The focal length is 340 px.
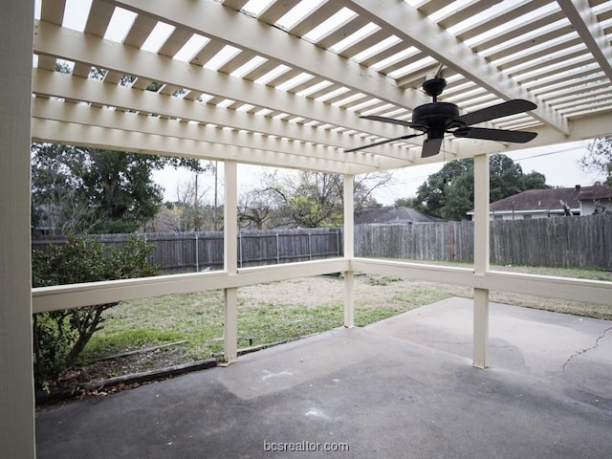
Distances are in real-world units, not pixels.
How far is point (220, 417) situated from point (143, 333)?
229 cm

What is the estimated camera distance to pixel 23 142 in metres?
0.66

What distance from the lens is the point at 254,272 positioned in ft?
13.1

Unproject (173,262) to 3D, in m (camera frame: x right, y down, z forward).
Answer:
(-2.07, 0.52, 5.34)

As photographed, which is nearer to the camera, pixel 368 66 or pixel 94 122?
pixel 368 66

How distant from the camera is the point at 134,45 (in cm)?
181

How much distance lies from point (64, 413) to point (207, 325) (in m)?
2.24

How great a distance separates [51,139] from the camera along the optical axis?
2.80 meters

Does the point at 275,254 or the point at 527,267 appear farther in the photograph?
the point at 275,254

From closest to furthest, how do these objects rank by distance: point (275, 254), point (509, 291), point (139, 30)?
point (139, 30), point (509, 291), point (275, 254)

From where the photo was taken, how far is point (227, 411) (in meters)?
2.84

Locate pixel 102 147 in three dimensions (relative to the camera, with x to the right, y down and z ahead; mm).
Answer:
(-1840, -741, 3096)

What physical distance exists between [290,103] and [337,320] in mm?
3812

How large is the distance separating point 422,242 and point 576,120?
4.44m

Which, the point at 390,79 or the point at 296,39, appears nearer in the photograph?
the point at 296,39

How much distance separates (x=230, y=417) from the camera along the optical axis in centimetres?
275

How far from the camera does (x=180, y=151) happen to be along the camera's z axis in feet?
11.1

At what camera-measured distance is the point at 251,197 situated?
33.0 ft

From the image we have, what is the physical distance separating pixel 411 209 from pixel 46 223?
1001cm

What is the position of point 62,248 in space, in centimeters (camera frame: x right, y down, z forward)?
(-246, 19, 346)

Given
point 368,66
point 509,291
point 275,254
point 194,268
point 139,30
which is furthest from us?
point 275,254

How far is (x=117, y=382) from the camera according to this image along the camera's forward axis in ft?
10.9

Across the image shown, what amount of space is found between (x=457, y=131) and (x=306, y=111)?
3.73 ft
